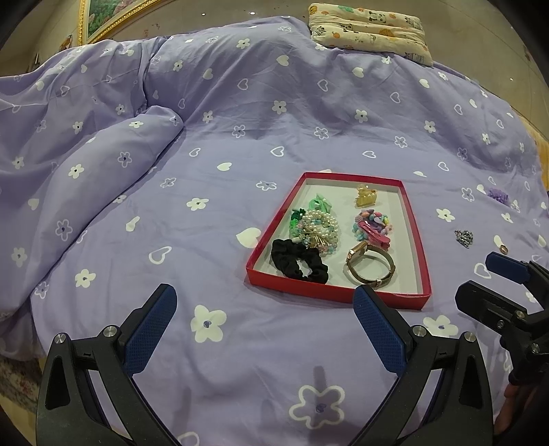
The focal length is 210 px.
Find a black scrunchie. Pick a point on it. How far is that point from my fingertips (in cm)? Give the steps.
Where the fingertips would meet: pixel (264, 280), depth ≈ 13.1 cm
Black scrunchie: pixel (284, 253), depth ≈ 26.9 cm
Forward = object depth - fingertip depth = 26.9 - 13.1 = 13.8 cm
Right of the fingertips ≈ 2.6 cm
Down from the fingertips ≈ 0.1 cm
Distance = sqrt(forward^2 + right^2 + down^2) = sqrt(13.8^2 + 2.6^2 + 0.1^2) = 14.0 cm
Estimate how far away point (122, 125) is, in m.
0.47
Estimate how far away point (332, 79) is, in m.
0.49
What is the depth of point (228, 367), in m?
0.16
